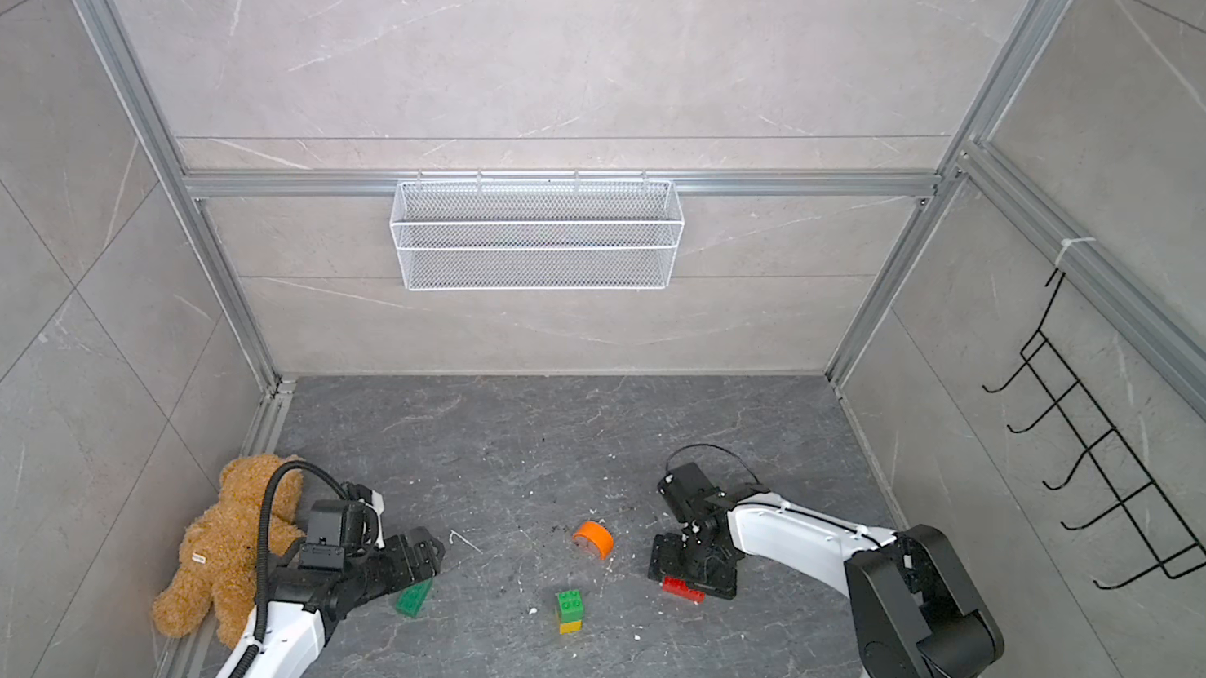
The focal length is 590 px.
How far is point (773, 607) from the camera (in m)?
0.922
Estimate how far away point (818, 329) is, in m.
1.187
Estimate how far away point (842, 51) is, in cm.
81.1
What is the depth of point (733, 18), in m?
0.776
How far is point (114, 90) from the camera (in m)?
0.811
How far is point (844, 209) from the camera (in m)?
0.992
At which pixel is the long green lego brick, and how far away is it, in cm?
(410, 600), 90.8 cm
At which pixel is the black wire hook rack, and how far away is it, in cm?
(1172, 552), 59.4 cm
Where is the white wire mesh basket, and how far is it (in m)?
(444, 245), 0.955 m
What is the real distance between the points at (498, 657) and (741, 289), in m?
0.779
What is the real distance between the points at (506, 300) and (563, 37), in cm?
44.8
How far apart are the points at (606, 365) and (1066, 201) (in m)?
0.733
